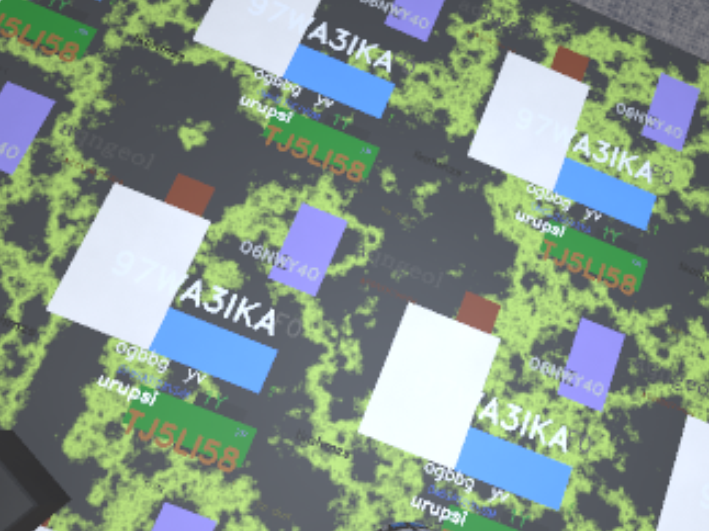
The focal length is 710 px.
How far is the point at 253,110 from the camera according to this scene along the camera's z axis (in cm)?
52.2

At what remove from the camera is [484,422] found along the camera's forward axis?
18.59 inches

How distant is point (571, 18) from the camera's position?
556mm

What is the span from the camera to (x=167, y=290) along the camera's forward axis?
486mm

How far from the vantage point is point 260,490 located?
0.456 m

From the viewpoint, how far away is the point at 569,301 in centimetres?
49.7

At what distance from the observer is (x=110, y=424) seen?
463 millimetres

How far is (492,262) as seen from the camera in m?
0.502
